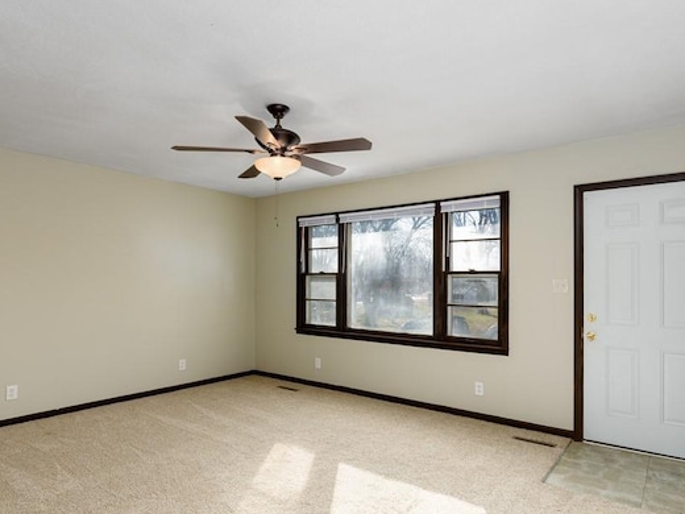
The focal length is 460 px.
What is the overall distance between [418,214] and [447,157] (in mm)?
712

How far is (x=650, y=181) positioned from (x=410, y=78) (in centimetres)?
218

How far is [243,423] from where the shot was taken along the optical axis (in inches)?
165

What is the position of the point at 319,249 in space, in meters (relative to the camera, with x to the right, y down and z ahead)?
(-0.29, -0.09, 5.87)

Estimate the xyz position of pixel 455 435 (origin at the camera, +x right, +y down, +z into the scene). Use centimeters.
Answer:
(97, 154, 384)

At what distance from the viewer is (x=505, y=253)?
167 inches

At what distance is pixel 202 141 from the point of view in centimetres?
392

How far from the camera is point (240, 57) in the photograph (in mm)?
2471

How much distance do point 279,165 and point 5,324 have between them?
3118 mm

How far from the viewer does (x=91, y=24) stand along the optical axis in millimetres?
2219

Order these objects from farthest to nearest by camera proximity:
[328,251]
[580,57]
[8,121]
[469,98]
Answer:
[328,251]
[8,121]
[469,98]
[580,57]

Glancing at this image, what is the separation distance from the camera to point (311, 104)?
3088mm

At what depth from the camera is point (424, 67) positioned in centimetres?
258

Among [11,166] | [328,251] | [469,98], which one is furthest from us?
[328,251]

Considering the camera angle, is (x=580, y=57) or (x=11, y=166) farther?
(x=11, y=166)

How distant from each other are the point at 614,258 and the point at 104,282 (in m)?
4.91

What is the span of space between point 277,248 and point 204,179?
1.33 meters

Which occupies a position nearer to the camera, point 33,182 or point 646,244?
point 646,244

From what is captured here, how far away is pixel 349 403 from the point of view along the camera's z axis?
487cm

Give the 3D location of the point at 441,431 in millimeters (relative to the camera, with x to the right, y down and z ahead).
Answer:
(878, 1540, 3947)

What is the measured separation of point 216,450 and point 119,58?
9.05 feet

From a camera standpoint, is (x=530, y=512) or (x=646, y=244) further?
(x=646, y=244)

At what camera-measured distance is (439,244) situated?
15.5 feet
